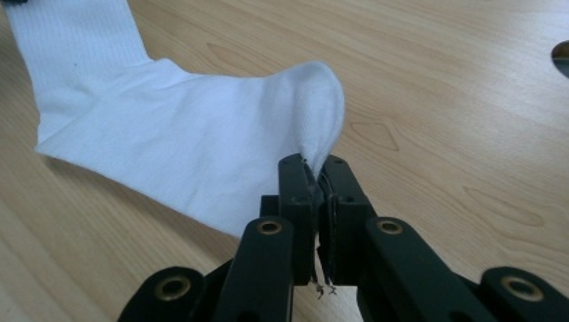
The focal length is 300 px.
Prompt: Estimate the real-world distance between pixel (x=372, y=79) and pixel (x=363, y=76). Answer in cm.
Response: 0.6 cm.

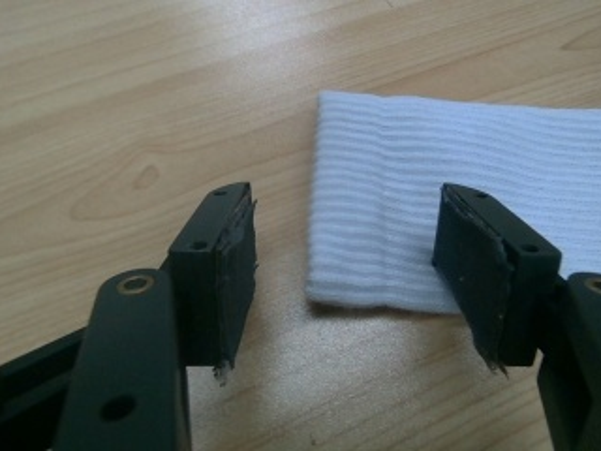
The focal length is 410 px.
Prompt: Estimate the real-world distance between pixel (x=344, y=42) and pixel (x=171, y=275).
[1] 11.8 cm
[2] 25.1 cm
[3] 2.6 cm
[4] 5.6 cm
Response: [1]

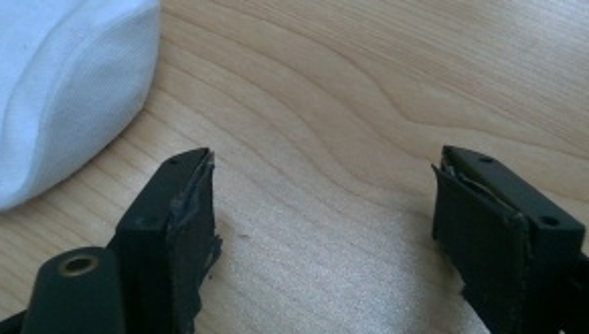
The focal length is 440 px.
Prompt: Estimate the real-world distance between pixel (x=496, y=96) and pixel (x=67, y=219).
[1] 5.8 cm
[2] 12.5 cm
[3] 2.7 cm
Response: [2]

